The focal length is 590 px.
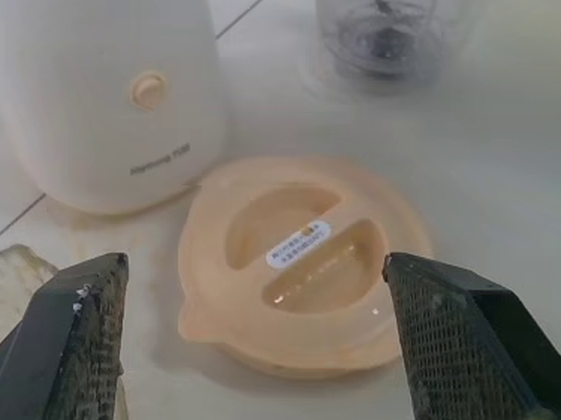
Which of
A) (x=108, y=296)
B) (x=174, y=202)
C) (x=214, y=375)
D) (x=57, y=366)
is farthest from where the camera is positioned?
(x=174, y=202)

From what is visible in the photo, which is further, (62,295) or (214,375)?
(214,375)

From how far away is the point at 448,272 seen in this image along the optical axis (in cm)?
8.7

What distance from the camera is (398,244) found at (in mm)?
302

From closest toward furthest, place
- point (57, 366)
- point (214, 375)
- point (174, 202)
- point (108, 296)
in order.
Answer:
point (57, 366)
point (108, 296)
point (214, 375)
point (174, 202)

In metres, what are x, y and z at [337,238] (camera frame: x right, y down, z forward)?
(0.027, 0.014, 0.298)

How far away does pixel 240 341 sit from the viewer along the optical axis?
0.877ft

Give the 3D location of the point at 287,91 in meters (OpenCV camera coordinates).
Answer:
(0.004, -0.082, 0.415)

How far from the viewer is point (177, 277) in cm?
30.0

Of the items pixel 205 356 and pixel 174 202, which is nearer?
pixel 205 356

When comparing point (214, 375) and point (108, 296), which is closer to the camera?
point (108, 296)

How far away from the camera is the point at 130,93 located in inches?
11.28

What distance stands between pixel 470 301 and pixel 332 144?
0.306m

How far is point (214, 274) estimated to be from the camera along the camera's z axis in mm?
272

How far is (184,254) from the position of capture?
0.944ft

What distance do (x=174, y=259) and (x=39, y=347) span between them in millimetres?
247

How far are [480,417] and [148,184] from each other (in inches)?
10.73

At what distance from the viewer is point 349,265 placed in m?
0.297

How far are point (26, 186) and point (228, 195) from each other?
13.0 cm

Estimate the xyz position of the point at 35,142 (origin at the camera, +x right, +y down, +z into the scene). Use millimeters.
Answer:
(-137, -38, 316)

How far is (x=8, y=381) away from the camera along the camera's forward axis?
0.059 metres

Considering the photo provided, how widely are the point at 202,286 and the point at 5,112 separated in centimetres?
15.9

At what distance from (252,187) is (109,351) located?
237 millimetres
